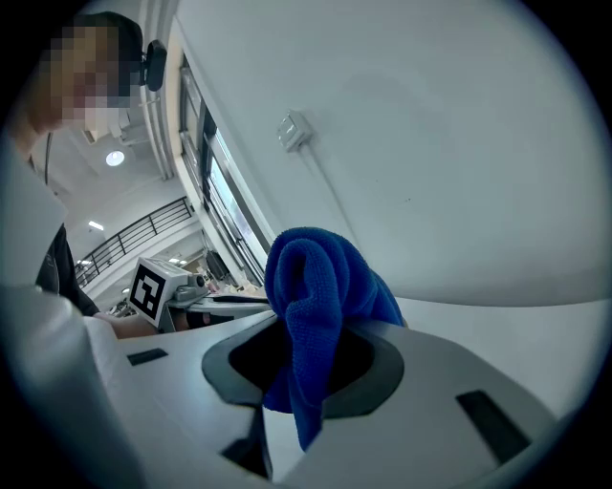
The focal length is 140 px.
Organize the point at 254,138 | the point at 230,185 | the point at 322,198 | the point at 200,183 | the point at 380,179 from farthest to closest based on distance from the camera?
the point at 200,183, the point at 230,185, the point at 254,138, the point at 322,198, the point at 380,179

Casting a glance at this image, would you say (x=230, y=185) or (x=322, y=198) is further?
(x=230, y=185)

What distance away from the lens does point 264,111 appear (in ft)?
1.187

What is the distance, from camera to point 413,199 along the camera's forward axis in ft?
0.766

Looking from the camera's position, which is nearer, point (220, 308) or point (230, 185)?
point (220, 308)

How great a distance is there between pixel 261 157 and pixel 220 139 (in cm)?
149.9

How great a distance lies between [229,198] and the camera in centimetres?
180.5

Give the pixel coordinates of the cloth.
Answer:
(316, 297)

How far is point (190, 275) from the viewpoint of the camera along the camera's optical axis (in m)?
0.188

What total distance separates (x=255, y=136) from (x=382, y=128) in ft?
1.436

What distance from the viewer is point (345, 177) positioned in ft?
1.043

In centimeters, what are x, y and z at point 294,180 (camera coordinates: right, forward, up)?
(-3.8, 43.7, 19.0)

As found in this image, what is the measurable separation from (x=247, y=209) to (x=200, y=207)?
8.565 feet

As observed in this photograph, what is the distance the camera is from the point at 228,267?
3.302 meters

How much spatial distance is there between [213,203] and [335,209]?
9.474ft

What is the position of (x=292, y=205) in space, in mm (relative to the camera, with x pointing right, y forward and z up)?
(-50, 500, 124)

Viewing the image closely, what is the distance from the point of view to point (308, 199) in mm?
436

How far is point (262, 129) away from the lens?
408mm
